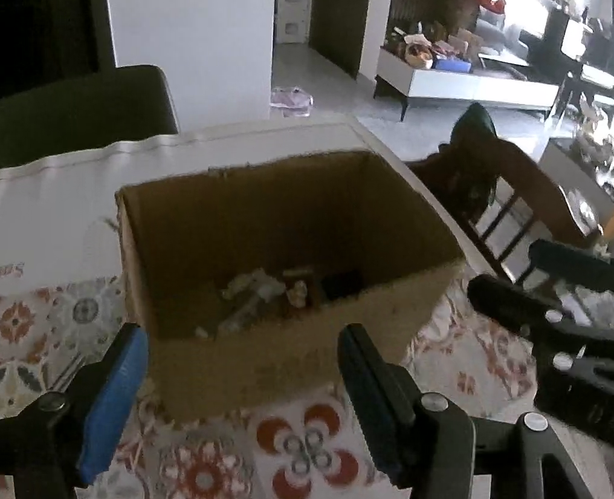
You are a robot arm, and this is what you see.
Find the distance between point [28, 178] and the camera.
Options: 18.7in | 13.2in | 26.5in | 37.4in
18.7in
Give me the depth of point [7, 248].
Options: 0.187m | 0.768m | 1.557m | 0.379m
0.379m
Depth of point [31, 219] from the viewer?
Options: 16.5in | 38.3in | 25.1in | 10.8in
16.5in
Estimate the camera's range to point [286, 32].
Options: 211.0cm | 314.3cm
314.3cm
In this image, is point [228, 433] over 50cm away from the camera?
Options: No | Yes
No
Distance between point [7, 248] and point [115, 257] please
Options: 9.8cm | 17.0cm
17.0cm
